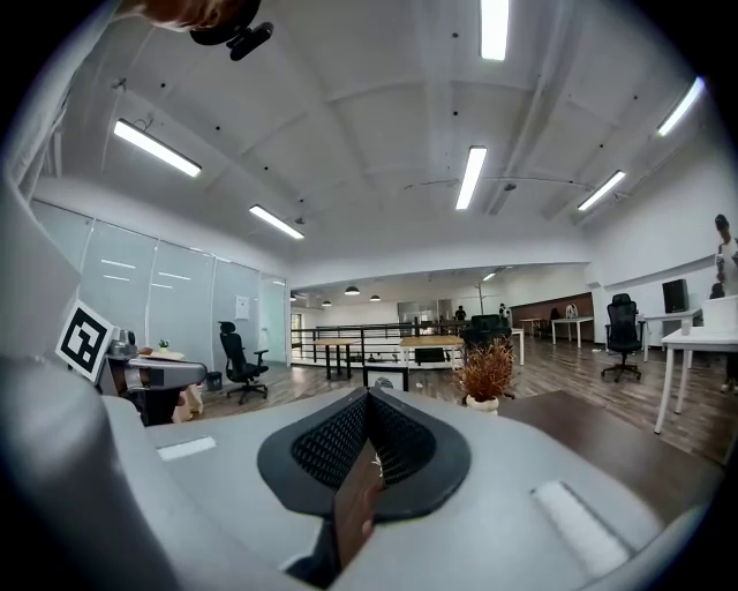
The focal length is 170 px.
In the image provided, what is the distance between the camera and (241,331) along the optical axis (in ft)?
9.615

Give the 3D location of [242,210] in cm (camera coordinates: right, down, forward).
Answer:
(-262.8, -187.1, 293.2)

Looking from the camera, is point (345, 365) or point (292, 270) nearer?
point (345, 365)

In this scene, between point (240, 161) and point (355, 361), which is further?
point (355, 361)

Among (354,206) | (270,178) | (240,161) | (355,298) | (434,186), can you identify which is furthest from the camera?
(355,298)

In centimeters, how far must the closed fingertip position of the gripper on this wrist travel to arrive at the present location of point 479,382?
50.8

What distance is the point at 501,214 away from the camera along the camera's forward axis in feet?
10.071

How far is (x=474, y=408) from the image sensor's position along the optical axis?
0.445 meters

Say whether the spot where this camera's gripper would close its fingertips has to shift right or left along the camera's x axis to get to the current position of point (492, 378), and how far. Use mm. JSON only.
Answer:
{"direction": "right", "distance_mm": 357}

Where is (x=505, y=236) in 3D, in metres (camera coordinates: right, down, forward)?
(2.880, -1.359, 3.005)

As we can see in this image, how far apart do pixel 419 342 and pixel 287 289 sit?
3.411m

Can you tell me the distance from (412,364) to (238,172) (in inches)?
189.27

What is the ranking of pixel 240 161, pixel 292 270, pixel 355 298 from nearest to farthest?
pixel 240 161, pixel 292 270, pixel 355 298

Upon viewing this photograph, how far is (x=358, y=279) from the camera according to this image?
3927 millimetres

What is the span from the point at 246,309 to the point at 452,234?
4.525m

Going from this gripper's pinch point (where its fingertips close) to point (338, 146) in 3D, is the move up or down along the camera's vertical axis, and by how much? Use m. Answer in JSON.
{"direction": "up", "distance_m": 2.383}

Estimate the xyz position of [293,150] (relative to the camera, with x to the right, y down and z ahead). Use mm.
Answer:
(-1154, -2292, 2059)

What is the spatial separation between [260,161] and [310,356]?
4366mm

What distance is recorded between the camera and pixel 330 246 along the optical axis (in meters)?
4.142

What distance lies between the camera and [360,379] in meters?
3.018

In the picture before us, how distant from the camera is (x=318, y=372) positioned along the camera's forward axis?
3.565m

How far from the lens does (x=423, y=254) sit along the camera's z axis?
136.76 inches

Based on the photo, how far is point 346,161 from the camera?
2.393 meters

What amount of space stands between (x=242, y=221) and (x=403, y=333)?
4.661 metres

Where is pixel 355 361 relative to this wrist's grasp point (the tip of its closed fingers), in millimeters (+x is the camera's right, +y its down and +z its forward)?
(-299, 1367, 3793)

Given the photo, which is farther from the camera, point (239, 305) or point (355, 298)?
point (355, 298)

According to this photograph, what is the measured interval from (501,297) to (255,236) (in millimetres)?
6548
